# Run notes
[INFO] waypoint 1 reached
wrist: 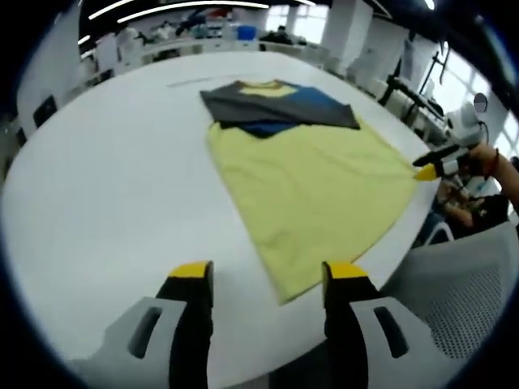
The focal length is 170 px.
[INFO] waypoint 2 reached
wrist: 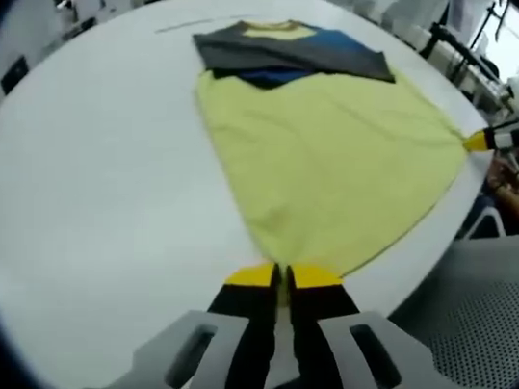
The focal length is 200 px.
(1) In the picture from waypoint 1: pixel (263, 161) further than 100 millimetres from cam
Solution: yep
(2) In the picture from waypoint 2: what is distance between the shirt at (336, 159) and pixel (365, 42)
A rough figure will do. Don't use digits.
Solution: four hundred two millimetres
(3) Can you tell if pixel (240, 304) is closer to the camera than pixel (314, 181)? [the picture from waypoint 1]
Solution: yep
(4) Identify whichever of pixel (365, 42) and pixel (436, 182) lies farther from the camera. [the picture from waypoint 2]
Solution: pixel (365, 42)
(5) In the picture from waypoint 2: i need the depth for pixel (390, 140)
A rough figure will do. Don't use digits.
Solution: one hundred eighty-two millimetres
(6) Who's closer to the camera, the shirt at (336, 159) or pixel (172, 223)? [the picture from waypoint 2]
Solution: pixel (172, 223)
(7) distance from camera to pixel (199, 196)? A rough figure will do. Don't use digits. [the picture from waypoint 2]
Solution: one hundred forty-four millimetres
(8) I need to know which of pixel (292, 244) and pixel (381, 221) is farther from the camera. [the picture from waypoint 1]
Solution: pixel (381, 221)
